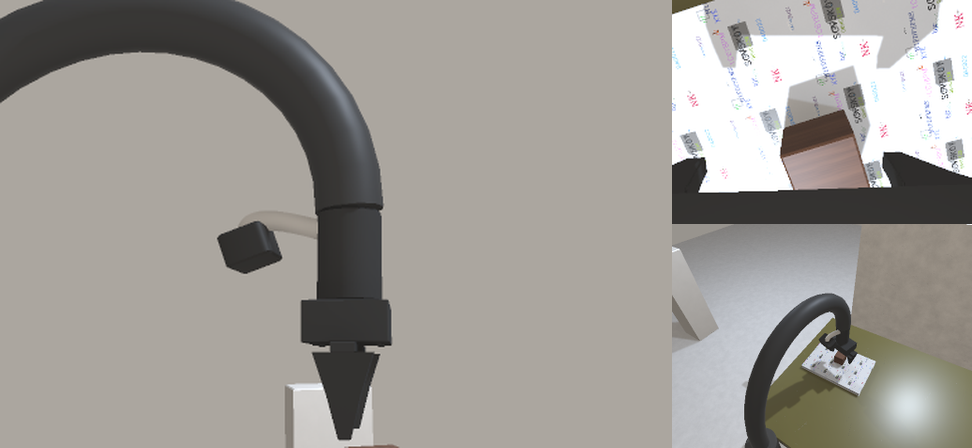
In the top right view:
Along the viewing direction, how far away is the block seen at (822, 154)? 13.7 centimeters.
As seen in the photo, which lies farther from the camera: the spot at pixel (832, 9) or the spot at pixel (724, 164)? The spot at pixel (724, 164).
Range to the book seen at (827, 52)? 15.8 centimeters.
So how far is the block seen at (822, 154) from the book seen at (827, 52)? 5.6 centimeters.
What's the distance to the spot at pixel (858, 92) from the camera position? 16.7 centimeters.
